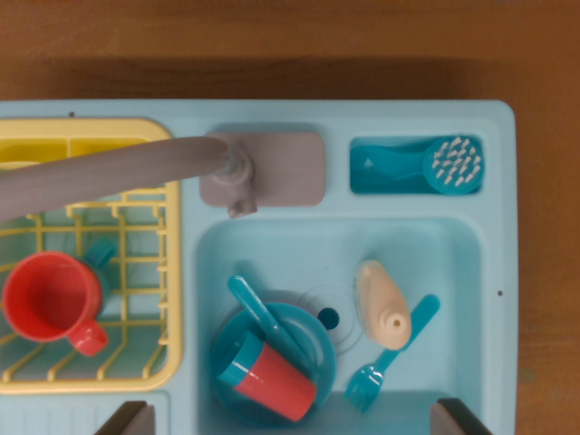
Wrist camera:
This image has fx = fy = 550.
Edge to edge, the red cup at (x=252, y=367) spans 3.6 cm.
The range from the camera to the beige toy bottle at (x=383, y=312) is 35.6 cm.
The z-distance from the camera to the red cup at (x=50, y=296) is 40.4 cm.
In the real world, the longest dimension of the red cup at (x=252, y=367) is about 7.2 cm.
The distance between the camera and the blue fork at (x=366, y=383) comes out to 44.0 cm.
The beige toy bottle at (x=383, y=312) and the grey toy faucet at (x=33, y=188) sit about 23.0 cm from each other.
